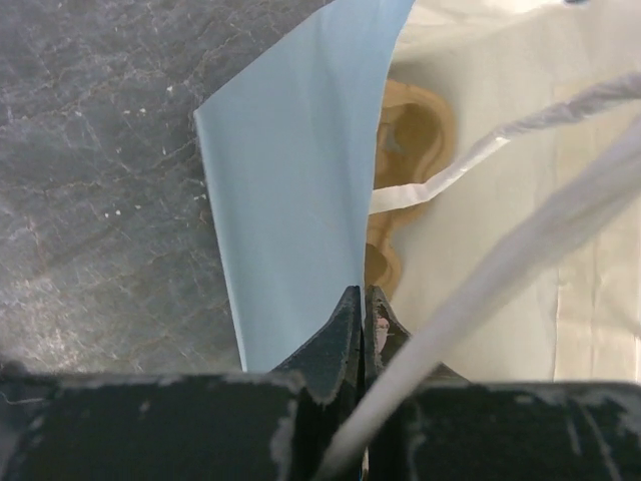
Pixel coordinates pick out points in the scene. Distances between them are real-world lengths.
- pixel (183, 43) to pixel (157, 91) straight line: 4 centimetres
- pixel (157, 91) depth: 34 centimetres
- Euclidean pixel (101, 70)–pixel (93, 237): 12 centimetres
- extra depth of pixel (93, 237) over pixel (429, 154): 7 centimetres
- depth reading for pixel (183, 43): 34 centimetres
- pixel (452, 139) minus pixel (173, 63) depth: -10 centimetres
